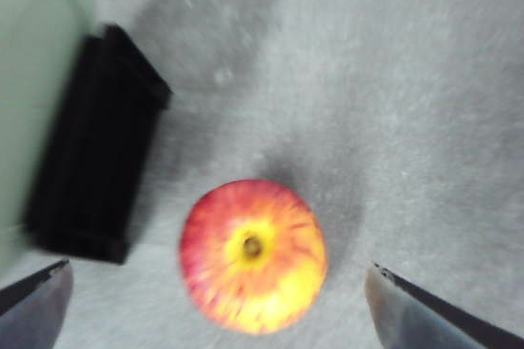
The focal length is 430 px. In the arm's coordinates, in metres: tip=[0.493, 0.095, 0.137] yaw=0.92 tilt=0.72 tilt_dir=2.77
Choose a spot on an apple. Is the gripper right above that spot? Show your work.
Apple: at (253, 250)
Where the gripper would land: (255, 287)
Error right in the image ≈ -0.001 m
Error up in the image ≈ 0.016 m
Image right, in the arm's axes = (cos(yaw), sin(yaw)) = (cos(0.92), sin(0.92)) = (0.606, 0.796)
Image up, in the arm's axes = (-sin(yaw), cos(yaw)) = (-0.796, 0.606)
Move = error right × image right + error up × image up = -0.001 × (0.606, 0.796) + 0.016 × (-0.796, 0.606) = (-0.013, 0.009) m
New position = tip + move = (0.493, 0.095) + (-0.013, 0.009) = (0.480, 0.104) m
Length of the move = √((-0.013)² + 0.009²) = 0.016 m
Lined up (within 0.02 m)? 0.016 < 0.02, so yes
